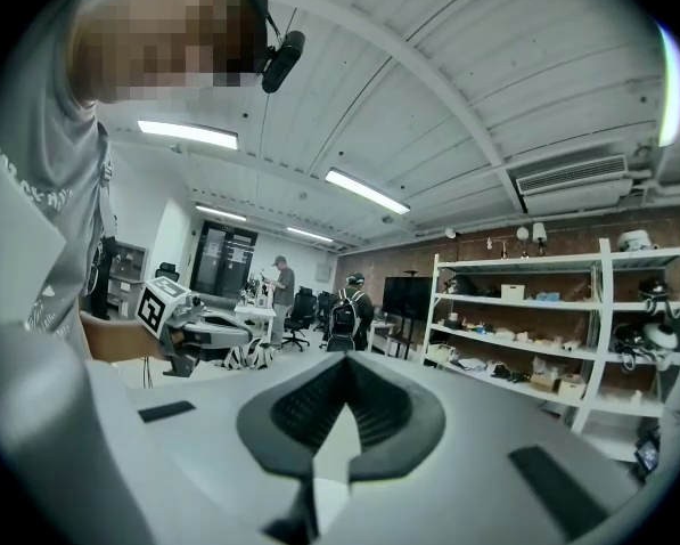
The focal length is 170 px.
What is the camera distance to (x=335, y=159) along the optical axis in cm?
195.4

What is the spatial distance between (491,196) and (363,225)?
2.868m

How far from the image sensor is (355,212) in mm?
3620

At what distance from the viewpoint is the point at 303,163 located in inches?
84.63

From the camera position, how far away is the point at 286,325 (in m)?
3.153

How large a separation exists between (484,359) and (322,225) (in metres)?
4.654

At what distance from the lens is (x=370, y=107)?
115.2cm

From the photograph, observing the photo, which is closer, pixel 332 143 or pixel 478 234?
pixel 332 143

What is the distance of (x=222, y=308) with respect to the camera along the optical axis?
511.0 centimetres

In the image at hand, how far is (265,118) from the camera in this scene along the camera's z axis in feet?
4.567

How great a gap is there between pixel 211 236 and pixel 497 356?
7.528 meters

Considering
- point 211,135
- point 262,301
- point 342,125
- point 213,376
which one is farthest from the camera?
point 262,301

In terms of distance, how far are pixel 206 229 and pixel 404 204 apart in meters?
6.109

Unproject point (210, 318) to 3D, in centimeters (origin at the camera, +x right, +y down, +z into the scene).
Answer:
(-23.0, 8.2, 26.5)

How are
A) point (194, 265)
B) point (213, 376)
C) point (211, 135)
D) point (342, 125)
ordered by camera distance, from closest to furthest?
point (211, 135), point (342, 125), point (213, 376), point (194, 265)

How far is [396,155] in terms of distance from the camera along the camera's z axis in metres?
1.691

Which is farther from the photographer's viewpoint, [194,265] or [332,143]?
[194,265]

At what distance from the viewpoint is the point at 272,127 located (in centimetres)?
152.1

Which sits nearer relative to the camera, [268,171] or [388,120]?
[388,120]

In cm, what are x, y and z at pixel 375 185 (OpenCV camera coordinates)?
(51.5, -128.2, 236.5)

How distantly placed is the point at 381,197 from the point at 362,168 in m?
0.500

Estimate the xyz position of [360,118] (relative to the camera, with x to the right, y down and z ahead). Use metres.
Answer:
(0.182, -1.430, 1.285)

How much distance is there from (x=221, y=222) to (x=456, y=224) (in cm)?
663.1
